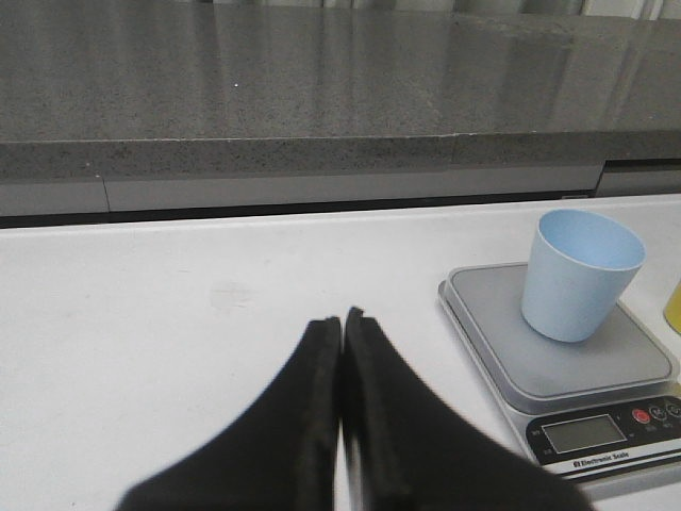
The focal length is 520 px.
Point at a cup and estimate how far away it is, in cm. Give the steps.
Pixel: (566, 308)
Opposite edges: (558, 340), (600, 215)
Apparent span = sqrt((600 - 558)**2 + (340 - 215)**2) = 132 px
True span ~ 10.1 cm
Distance from the camera = focal length * true span / apparent span = 520 * 10.1 / 132 = 39.8 cm
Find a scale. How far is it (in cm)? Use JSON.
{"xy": [592, 405], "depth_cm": 38.0}
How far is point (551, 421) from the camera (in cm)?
36.8
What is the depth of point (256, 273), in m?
0.508
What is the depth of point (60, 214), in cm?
55.2
